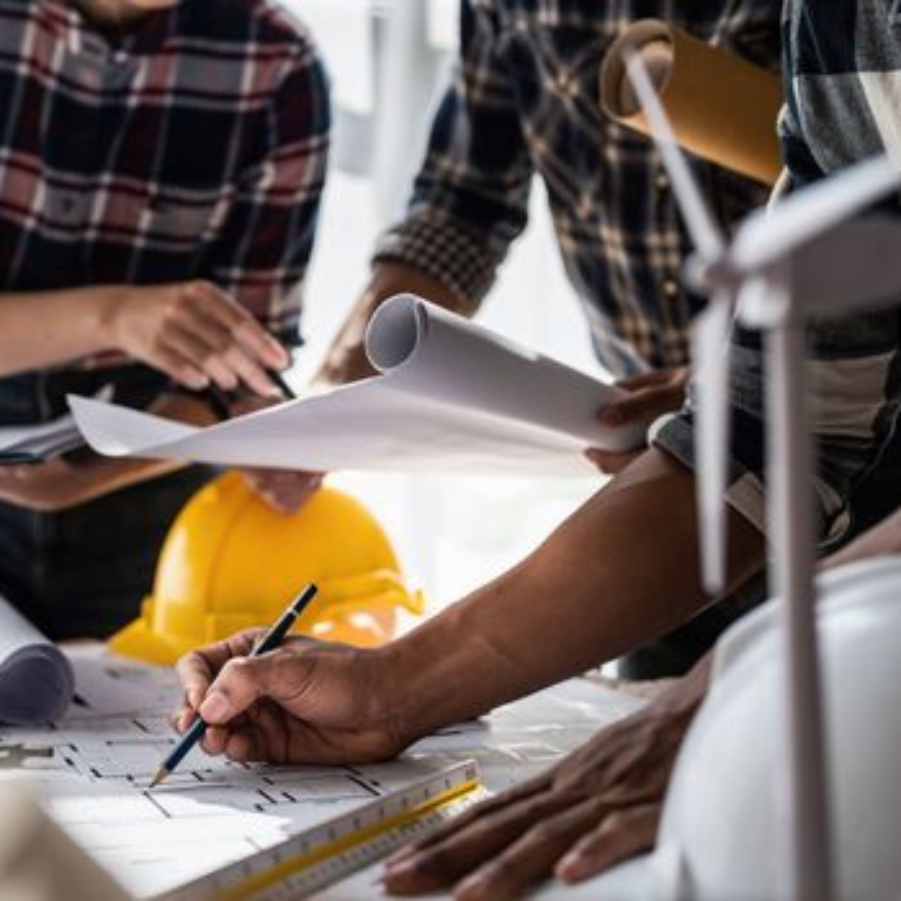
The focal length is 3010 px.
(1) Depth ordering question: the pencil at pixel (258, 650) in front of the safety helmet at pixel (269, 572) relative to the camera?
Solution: yes
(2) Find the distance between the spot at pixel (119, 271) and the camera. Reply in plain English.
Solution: Seen from the camera, the spot at pixel (119, 271) lies at a depth of 265.1 centimeters.
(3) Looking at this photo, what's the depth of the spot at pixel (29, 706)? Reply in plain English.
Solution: The distance between the lens and the spot at pixel (29, 706) is 203.1 centimeters.
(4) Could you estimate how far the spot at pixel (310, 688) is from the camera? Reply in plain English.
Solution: In camera coordinates, the spot at pixel (310, 688) has a depth of 186.7 centimeters.
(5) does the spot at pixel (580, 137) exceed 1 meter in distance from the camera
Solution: yes
